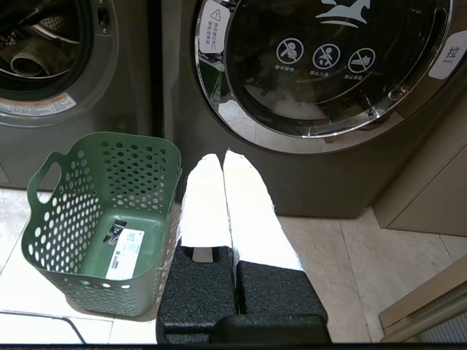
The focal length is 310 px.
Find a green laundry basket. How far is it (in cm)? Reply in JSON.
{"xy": [113, 193], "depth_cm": 97.3}
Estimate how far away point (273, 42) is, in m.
0.628
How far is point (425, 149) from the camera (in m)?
0.842
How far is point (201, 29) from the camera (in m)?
0.619
